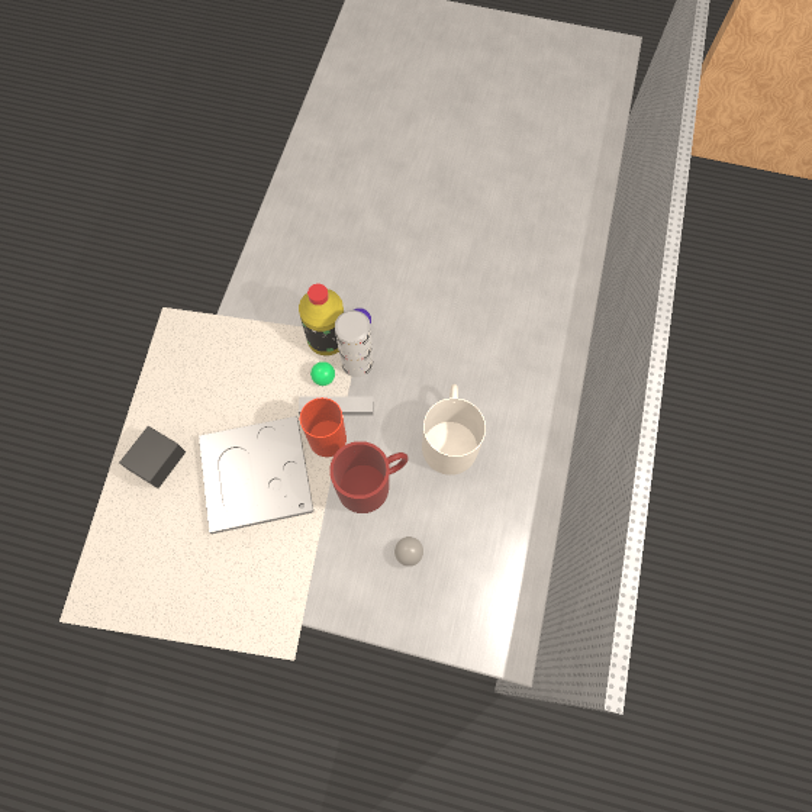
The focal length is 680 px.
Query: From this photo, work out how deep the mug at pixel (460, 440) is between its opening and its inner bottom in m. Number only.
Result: 0.095
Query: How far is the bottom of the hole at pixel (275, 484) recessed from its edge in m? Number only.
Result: 0.006
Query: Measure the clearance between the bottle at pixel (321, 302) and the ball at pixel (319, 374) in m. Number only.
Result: 0.022
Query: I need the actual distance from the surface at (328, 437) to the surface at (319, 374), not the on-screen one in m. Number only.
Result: 0.139
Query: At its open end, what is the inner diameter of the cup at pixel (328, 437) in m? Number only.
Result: 0.059
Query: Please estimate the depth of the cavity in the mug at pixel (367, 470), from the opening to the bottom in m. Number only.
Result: 0.096
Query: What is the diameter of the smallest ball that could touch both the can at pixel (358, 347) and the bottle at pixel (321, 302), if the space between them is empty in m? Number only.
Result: 0.010
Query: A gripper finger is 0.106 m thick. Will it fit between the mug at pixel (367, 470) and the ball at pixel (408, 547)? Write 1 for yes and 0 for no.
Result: 0
